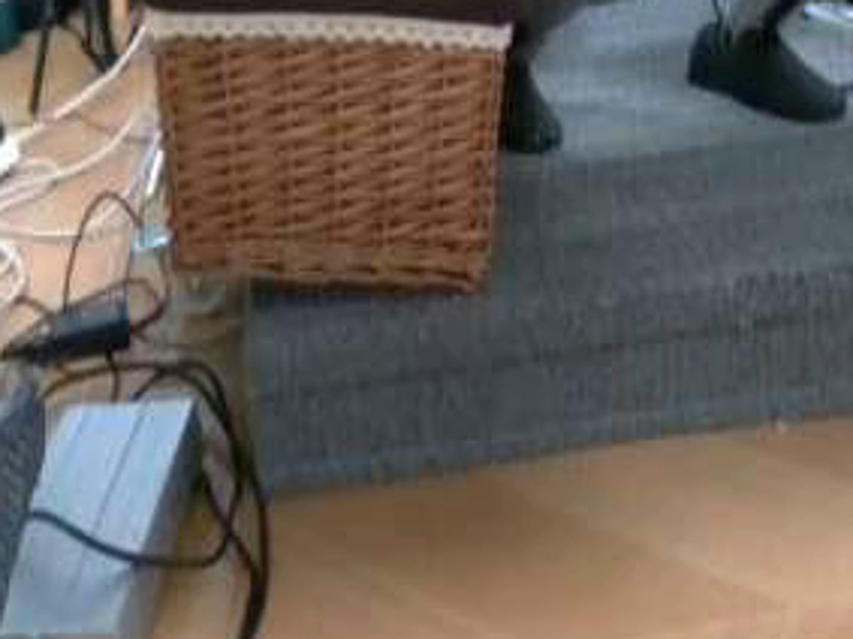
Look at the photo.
the wicker basket at (327, 137) longest dimension:
0.286 m
